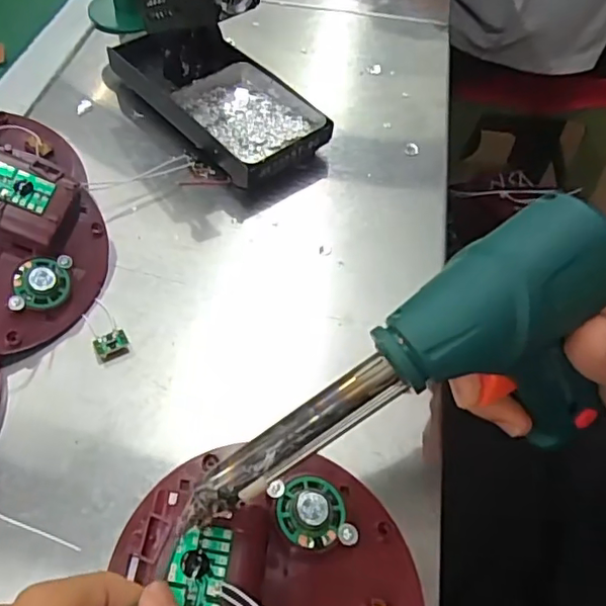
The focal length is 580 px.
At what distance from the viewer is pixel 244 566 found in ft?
0.80

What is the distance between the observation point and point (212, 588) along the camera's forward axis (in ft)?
0.71

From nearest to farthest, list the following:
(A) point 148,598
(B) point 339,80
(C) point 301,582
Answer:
(A) point 148,598, (C) point 301,582, (B) point 339,80

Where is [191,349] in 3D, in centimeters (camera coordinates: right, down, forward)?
(-5.8, 2.4, 29.9)

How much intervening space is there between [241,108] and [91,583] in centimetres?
30.9

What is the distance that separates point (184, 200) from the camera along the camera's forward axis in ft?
1.18

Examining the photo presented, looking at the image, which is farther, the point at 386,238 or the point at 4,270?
the point at 386,238

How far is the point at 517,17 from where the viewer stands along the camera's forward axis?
0.82 m

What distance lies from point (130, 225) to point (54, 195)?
5.5 cm

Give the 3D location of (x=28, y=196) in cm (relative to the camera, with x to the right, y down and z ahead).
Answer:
(-14.7, -5.7, 29.1)

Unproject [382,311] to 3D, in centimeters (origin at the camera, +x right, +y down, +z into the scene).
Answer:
(4.3, 0.3, 32.2)

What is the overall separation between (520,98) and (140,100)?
75.6cm

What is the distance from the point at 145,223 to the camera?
1.124 feet

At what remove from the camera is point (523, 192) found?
78.6 cm

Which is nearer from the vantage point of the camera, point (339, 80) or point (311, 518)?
point (311, 518)

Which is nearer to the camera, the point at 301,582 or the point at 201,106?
the point at 301,582

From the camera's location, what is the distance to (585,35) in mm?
863

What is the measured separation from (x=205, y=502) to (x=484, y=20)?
2.735 feet

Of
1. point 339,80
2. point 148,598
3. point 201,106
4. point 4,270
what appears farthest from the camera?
point 339,80

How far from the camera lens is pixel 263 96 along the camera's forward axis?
0.40 meters

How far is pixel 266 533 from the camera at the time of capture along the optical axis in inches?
9.74

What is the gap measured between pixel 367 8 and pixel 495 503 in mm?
418

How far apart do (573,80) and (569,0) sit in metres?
0.14
